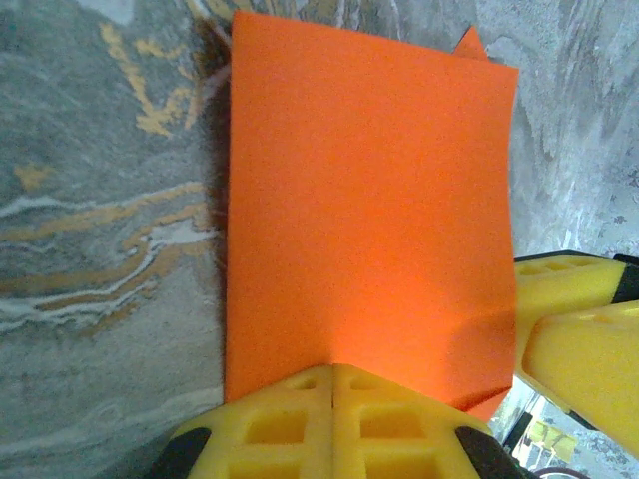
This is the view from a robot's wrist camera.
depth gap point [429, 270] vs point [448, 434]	41 mm.
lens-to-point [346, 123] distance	70 mm.
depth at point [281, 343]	75 mm.
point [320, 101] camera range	65 mm.
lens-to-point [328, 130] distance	67 mm.
